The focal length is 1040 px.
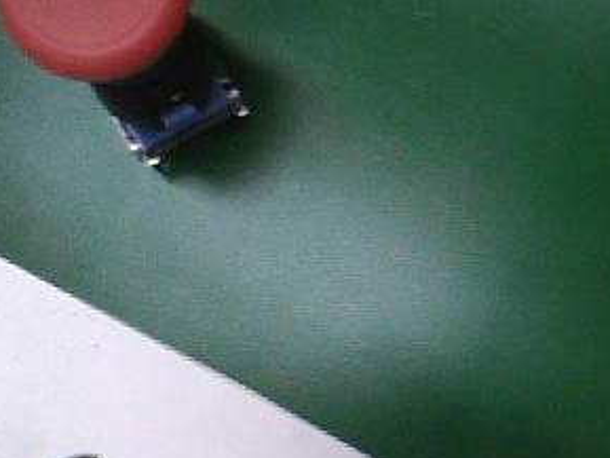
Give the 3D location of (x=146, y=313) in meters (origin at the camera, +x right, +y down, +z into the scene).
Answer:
(-0.040, 0.022, 0.270)

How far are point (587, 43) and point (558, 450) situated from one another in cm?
10.7

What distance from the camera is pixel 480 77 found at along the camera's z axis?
273 mm

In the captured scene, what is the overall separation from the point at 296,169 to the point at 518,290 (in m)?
0.066

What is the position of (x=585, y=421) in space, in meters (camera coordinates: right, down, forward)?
(0.071, 0.049, 0.258)

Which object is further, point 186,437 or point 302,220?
point 186,437

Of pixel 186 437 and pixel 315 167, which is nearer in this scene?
pixel 315 167

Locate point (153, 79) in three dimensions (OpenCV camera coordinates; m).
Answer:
(-0.032, -0.032, 0.228)

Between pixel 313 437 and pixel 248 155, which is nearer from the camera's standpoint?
pixel 248 155

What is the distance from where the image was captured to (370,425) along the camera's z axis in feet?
0.858

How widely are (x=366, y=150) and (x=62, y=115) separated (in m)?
0.080

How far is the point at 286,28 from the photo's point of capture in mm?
279

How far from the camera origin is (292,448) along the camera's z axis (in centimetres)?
33.2

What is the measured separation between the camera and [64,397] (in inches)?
13.36

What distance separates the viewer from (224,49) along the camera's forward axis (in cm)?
27.9

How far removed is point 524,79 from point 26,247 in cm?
13.7

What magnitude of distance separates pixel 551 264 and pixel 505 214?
18 mm

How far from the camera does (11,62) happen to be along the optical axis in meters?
0.283

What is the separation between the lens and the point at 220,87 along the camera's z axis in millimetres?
262

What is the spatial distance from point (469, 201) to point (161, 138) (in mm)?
80

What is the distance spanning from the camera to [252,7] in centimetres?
28.1
